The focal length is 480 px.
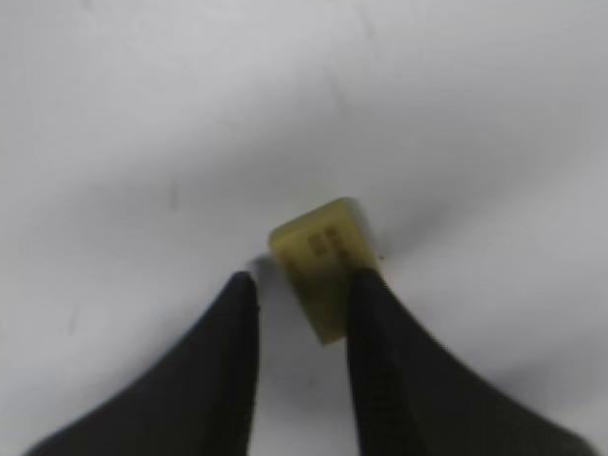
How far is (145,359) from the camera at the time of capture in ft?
0.434

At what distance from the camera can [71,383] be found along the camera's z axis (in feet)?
0.441

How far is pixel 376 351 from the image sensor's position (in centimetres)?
8.8

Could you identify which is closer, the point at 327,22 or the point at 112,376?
the point at 327,22

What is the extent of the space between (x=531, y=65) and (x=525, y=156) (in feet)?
0.067

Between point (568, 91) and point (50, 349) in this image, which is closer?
point (568, 91)

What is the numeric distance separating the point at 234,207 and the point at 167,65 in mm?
35

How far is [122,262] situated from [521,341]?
105 mm

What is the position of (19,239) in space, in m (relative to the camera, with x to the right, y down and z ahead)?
(-0.069, 0.003, 0.120)

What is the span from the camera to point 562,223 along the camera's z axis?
11.7 cm

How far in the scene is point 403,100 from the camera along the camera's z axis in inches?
4.19

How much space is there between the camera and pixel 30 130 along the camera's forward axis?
0.361 feet

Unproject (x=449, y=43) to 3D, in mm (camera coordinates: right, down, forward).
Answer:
(31, -40, 102)

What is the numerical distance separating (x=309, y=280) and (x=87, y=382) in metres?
0.069

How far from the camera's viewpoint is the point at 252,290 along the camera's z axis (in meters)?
0.108

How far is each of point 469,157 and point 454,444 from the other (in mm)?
71

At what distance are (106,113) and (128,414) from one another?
69 millimetres

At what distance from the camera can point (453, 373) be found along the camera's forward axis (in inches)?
3.01

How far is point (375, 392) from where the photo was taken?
0.089 metres

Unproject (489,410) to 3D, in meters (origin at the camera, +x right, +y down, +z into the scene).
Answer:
(0.025, 0.024, 0.066)

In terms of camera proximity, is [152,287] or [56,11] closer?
[56,11]
